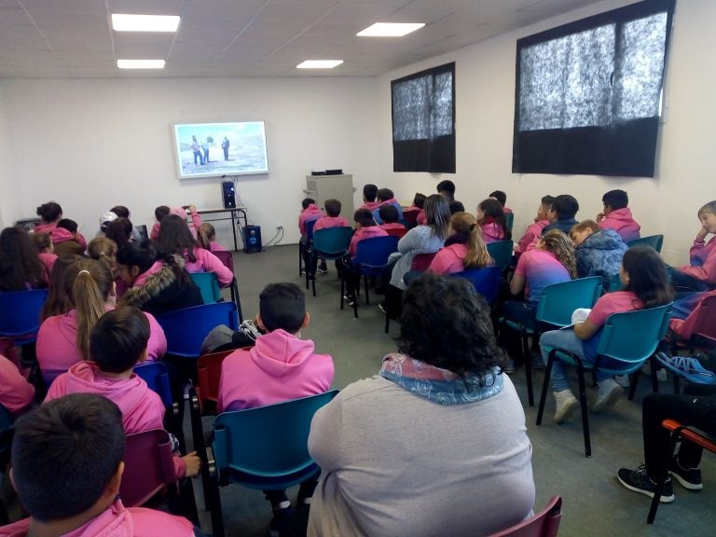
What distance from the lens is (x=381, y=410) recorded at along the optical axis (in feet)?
3.57

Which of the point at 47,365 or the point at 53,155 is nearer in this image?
the point at 47,365

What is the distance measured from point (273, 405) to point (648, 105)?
4.34 meters

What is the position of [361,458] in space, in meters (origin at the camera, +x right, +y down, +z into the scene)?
(0.01, 0.42, 1.09)

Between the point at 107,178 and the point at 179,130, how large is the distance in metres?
1.38

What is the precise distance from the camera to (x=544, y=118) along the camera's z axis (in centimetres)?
548

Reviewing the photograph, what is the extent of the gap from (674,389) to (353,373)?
6.80 ft

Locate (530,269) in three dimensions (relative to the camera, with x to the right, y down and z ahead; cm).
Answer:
(114, 1, 324)

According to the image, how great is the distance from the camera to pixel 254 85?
8.46m

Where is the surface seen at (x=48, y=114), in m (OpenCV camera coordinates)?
(-4.69, -2.34, 7.46)

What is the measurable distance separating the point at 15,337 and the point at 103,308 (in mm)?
1753

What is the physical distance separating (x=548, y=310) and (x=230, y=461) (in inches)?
84.6

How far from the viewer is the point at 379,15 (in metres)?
4.75

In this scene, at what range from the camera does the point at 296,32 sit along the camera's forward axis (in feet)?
17.2

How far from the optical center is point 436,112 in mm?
7473

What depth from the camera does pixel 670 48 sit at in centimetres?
411

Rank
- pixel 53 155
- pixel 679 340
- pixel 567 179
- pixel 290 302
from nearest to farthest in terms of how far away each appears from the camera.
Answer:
pixel 290 302 → pixel 679 340 → pixel 567 179 → pixel 53 155

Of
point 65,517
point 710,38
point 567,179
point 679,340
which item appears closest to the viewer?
point 65,517

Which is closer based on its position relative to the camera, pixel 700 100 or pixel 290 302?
pixel 290 302

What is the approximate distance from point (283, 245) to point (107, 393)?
7.49m

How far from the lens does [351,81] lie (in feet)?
29.8

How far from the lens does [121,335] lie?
68.0 inches

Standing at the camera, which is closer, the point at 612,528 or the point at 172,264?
the point at 612,528
